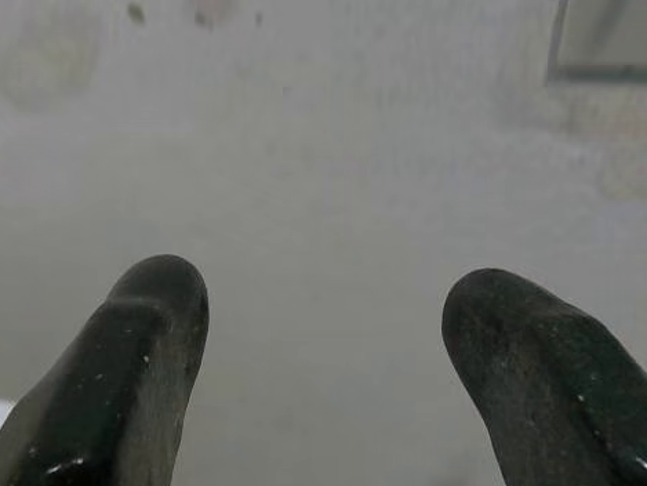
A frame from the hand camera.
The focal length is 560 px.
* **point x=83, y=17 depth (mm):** 275
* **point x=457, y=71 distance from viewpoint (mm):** 241
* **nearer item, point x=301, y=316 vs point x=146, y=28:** point x=146, y=28
